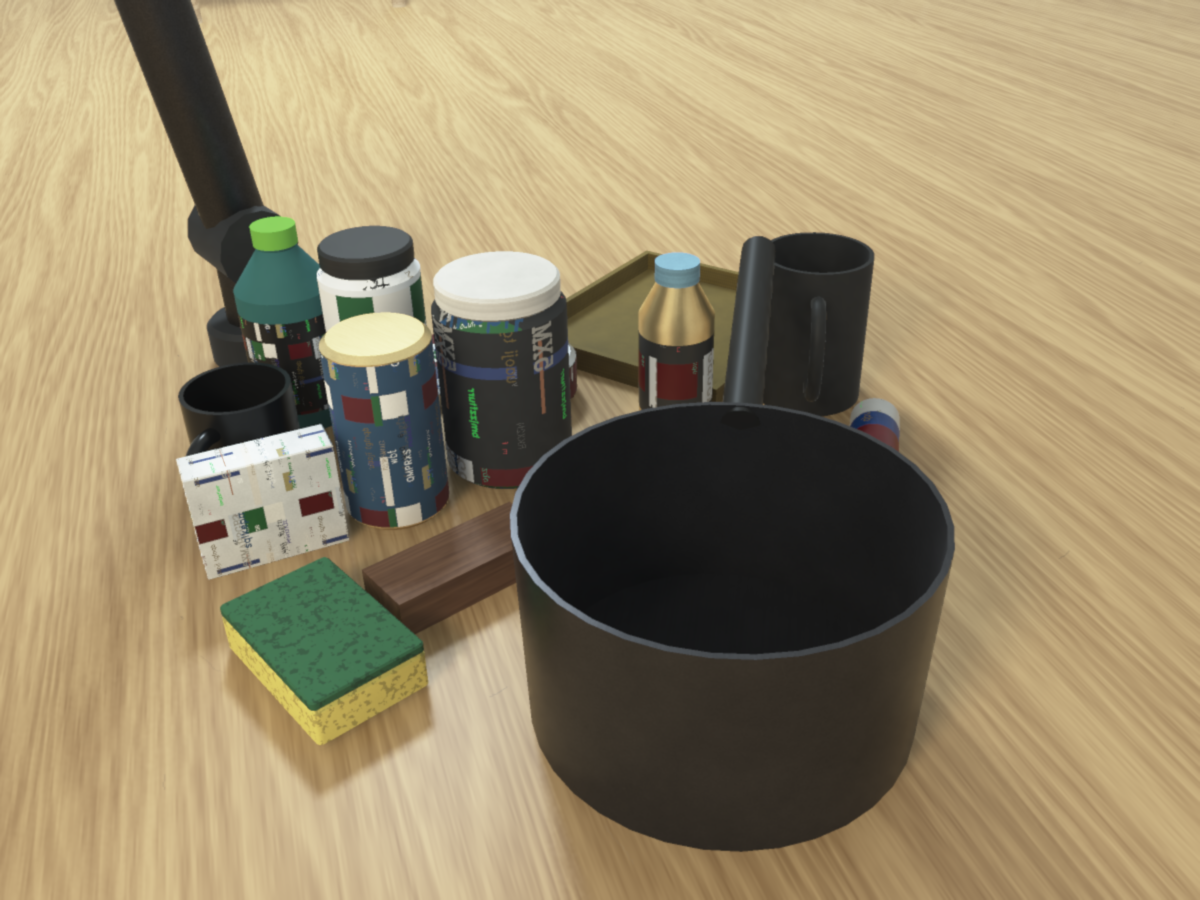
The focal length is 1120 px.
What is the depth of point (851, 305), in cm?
76.8
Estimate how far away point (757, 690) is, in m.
0.438
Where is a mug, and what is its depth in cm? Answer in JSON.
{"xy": [818, 322], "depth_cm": 74.0}
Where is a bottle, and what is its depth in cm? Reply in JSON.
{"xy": [285, 314], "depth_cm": 75.7}
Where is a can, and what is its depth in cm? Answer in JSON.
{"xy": [386, 419], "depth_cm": 65.6}
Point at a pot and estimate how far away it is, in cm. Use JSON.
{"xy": [731, 575], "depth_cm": 65.0}
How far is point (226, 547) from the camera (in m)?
0.657
